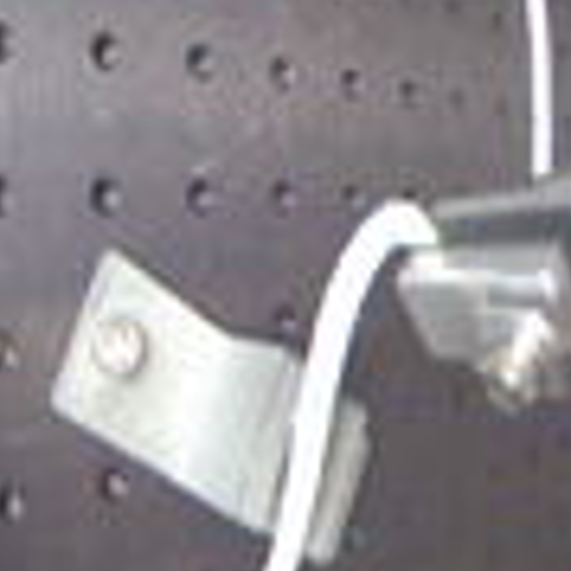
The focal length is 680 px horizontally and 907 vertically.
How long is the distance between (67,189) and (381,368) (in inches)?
3.95

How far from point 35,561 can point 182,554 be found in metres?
0.037

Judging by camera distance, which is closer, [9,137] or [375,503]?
[9,137]

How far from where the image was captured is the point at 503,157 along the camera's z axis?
23.2cm

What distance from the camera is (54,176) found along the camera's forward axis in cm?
13.8

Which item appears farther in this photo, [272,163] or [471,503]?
[471,503]

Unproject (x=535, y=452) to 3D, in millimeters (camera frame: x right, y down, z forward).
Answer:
(99, 50, 251)

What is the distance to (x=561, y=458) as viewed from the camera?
0.860 ft

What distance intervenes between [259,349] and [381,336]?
2.34 inches

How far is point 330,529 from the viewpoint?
0.180m

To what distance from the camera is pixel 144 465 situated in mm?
152

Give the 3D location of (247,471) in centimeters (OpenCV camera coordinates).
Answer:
(-0.8, 2.9, 13.7)

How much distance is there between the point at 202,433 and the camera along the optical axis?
0.154m

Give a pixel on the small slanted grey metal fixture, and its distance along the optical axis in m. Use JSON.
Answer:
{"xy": [208, 407], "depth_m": 0.156}

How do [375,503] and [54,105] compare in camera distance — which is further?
[375,503]

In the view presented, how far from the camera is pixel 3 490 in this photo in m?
0.137

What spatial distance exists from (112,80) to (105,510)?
2.87 inches

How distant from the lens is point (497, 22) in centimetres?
23.2

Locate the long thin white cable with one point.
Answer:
(323,343)
